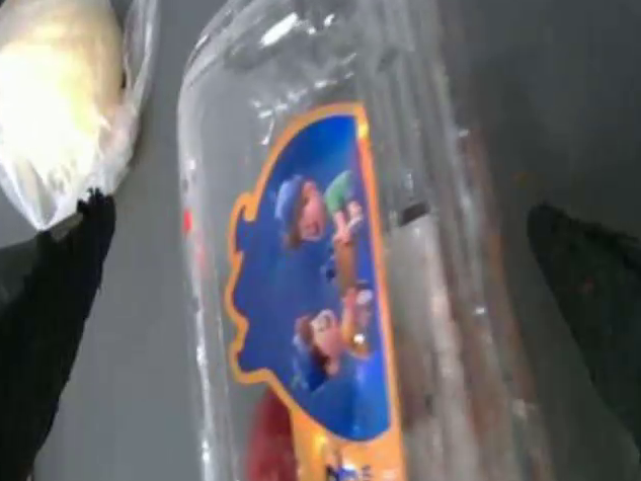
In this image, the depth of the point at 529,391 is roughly thirteen centimetres.
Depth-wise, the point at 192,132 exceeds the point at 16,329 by nine centimetres.
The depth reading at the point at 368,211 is thirteen centimetres.
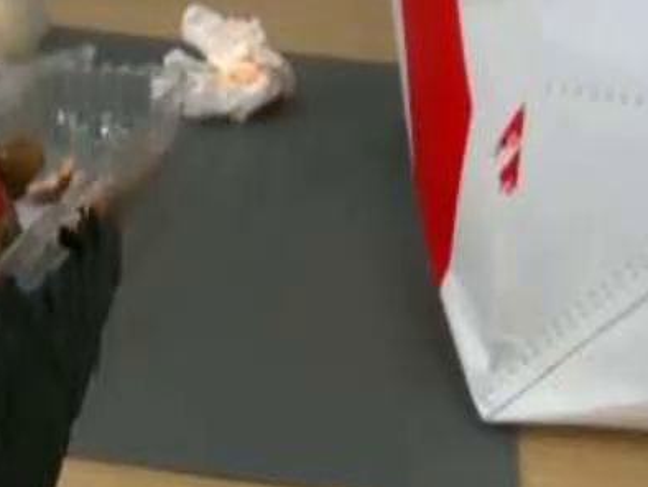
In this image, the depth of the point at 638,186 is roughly twenty-six centimetres.
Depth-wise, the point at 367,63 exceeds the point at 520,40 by thirty-six centimetres.
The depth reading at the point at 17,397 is nine centimetres.
